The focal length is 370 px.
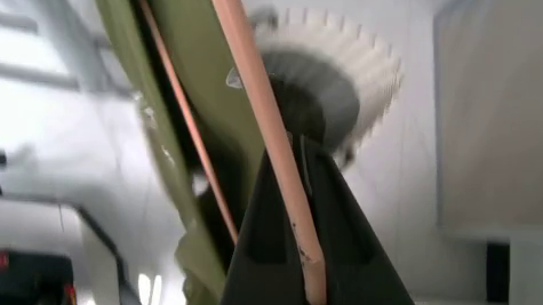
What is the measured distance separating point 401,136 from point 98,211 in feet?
3.257

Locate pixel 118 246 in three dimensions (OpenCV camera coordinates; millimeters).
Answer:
(-422, 258, 1005)

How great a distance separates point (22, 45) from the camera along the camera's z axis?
1.014m

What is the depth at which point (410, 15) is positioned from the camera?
4.602ft

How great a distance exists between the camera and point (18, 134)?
3.229 ft

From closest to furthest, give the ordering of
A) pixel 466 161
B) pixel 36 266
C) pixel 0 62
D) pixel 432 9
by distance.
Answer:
pixel 36 266 < pixel 0 62 < pixel 466 161 < pixel 432 9

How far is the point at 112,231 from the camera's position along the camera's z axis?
1.012m

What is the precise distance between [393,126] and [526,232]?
495mm

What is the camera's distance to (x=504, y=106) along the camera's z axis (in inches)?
43.69

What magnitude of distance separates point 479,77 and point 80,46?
1164 mm

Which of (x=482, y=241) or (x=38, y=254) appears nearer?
(x=38, y=254)

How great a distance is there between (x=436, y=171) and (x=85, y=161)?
1.135m

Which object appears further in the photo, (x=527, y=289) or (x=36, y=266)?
(x=527, y=289)

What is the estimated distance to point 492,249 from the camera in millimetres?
1305

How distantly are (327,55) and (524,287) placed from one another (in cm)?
96.6

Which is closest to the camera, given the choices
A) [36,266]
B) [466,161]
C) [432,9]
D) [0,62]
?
[36,266]

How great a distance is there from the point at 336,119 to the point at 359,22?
52.2 centimetres

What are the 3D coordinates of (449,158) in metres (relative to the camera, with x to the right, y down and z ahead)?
(0.609, 0.019, 1.269)

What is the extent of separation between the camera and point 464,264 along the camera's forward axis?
4.213ft

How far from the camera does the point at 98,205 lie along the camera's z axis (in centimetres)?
101.6

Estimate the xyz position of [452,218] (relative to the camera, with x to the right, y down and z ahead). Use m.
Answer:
(0.597, 0.219, 1.224)

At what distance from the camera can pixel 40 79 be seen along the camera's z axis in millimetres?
1017

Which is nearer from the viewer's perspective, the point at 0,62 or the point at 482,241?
the point at 0,62
